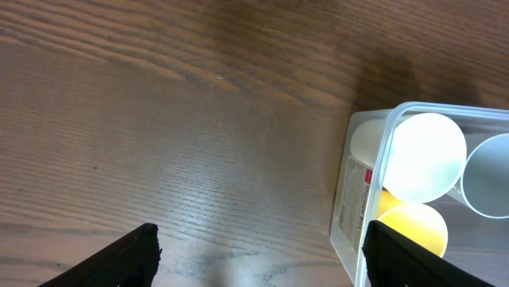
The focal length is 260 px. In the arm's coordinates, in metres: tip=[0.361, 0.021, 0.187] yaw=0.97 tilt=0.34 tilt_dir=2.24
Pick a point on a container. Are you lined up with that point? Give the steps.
Container: pixel (478, 247)
Where the gripper would land: (237, 151)
Offset right in the picture ~ 0.316 m
Offset up in the picture ~ -0.131 m
Picture right, in the arm's axes = (cos(yaw), sin(yaw)) = (cos(0.97), sin(0.97)) = (0.565, 0.825)
Picture up, in the arm's axes = (-sin(yaw), cos(yaw)) = (-0.825, 0.565)
Move = offset right * picture right + offset up * picture up = 0.316 * (0.565, 0.825) + (-0.131) * (-0.825, 0.565) = (0.287, 0.187) m
Goal = tip + move = (0.361, 0.021) + (0.287, 0.187) = (0.648, 0.208) m
Distance to move = sqrt(0.287**2 + 0.187**2) = 0.343 m
Lined up (within 0.02 m)? 0.343 >= 0.02, so no
